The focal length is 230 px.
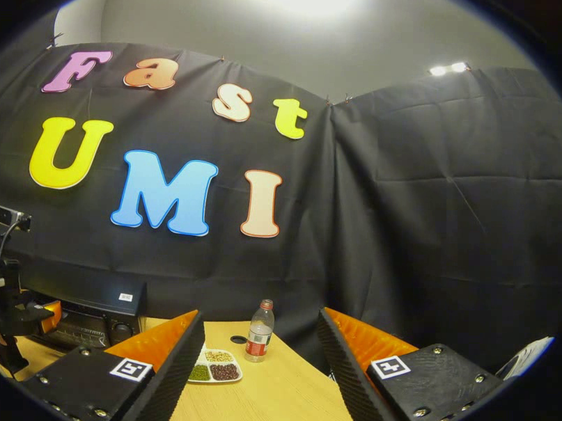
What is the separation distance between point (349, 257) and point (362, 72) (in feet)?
5.230

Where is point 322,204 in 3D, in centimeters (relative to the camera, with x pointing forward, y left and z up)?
(112.8, -21.5, 3.7)

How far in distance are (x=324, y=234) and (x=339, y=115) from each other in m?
0.923

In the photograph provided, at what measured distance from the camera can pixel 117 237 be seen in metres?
0.581

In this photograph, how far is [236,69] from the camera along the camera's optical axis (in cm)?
98.9

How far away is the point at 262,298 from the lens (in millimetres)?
837

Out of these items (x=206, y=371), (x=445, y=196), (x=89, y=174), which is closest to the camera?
(x=206, y=371)

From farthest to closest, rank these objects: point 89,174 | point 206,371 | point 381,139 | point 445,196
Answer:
1. point 381,139
2. point 445,196
3. point 89,174
4. point 206,371

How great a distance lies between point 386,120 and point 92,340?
158.0cm

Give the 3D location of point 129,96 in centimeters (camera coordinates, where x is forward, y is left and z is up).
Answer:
(63.5, 58.9, 54.2)

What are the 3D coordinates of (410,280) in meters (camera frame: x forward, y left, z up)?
(0.867, -0.613, -0.357)

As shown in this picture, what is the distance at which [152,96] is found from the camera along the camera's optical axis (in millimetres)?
696

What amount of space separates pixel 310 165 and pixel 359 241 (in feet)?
1.670

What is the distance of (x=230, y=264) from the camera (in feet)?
2.600

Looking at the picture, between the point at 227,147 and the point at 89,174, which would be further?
the point at 227,147

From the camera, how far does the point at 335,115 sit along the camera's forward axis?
1.370m

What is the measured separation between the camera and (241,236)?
844 mm

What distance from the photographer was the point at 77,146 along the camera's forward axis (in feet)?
1.658

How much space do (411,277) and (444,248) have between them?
217 millimetres

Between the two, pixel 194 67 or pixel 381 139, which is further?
pixel 381 139

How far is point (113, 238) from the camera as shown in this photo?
0.574 metres

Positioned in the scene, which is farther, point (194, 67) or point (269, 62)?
point (269, 62)

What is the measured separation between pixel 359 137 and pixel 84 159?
1.358 meters
